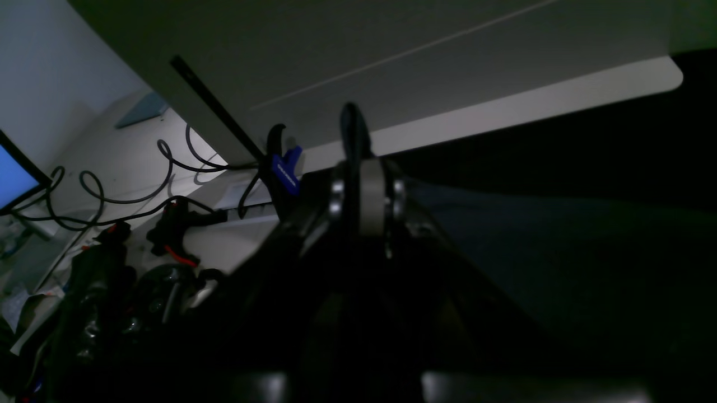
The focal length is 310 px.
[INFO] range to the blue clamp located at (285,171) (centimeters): 39
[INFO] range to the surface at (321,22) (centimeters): 34
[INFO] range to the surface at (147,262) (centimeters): 49
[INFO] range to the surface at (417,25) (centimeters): 33
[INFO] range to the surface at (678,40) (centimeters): 30
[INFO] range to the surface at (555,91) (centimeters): 35
